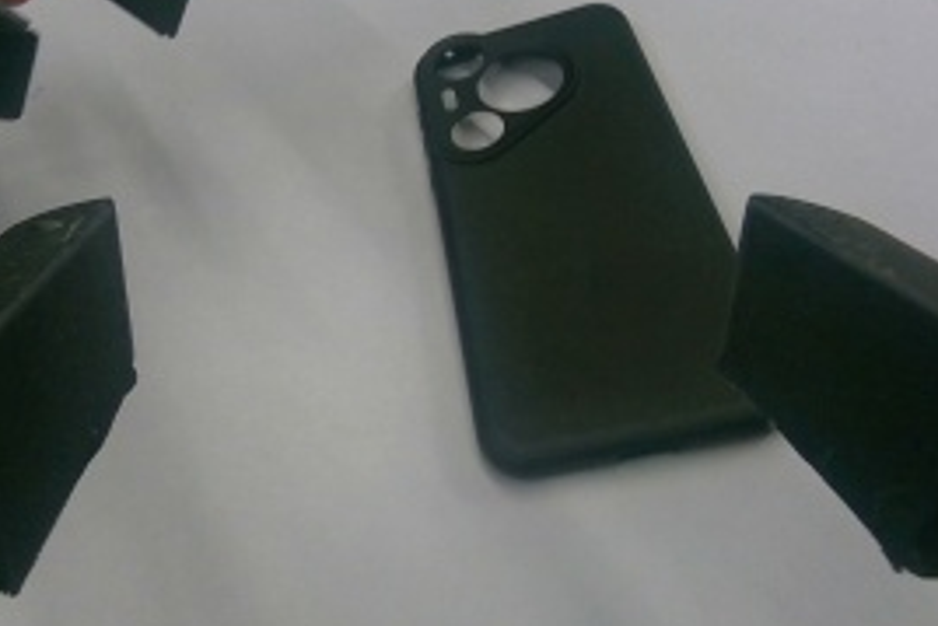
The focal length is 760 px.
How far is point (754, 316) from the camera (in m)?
0.094
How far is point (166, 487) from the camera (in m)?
0.220
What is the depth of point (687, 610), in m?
0.166
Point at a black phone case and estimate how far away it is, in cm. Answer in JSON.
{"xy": [582, 229], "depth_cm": 22.0}
